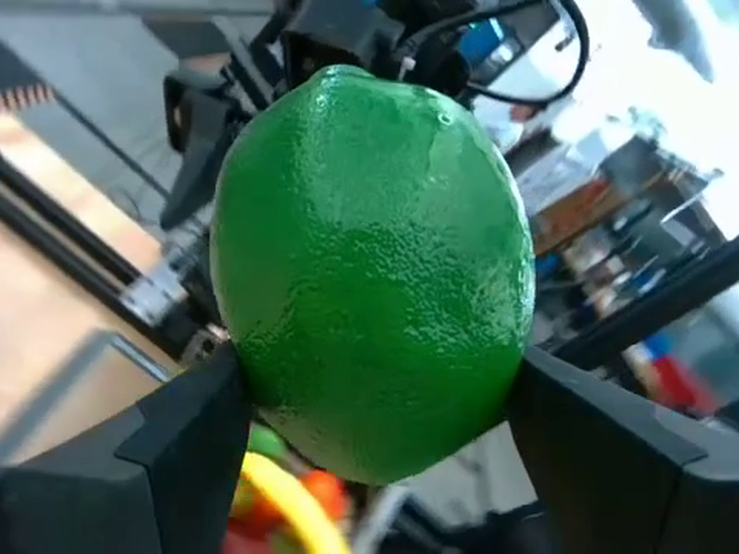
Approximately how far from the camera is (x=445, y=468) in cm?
280.0

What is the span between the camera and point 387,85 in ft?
0.290

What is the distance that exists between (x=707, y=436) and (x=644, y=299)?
23.07 inches

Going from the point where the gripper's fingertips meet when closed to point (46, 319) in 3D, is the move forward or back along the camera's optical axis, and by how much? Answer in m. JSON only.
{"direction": "forward", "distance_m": 0.422}

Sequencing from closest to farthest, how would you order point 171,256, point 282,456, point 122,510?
point 122,510, point 282,456, point 171,256

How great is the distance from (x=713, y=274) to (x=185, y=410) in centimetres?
62.3

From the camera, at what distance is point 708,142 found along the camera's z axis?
4148mm

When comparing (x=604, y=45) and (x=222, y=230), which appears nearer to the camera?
(x=222, y=230)

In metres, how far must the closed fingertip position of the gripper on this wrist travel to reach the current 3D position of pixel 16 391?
0.502

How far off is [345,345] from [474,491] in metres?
3.128

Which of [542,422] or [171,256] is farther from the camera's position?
[171,256]

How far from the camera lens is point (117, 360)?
22.53 inches

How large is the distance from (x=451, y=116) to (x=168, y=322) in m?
0.622

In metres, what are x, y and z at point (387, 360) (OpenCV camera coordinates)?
(0.003, 0.014, 0.084)

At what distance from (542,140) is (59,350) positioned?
5.428m

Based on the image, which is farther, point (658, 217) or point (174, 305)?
point (658, 217)

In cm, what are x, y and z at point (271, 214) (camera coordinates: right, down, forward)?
(-1.6, -1.0, 8.2)

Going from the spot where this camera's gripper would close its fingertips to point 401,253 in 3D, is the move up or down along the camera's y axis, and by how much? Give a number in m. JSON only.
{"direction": "up", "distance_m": 0.024}

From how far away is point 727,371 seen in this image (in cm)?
373.1

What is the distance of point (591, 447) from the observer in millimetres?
76

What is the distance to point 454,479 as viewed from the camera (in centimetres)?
280.1

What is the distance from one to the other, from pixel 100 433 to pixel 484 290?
62mm

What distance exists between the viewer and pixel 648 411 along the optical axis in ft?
0.244

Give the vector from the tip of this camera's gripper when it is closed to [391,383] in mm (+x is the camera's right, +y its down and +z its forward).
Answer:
(2, -2, -25)

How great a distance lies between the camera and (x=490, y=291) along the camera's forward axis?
86 millimetres

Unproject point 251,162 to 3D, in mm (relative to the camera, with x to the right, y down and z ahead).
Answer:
(-21, -20, 86)

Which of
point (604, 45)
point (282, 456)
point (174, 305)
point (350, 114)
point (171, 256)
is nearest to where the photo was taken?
point (350, 114)
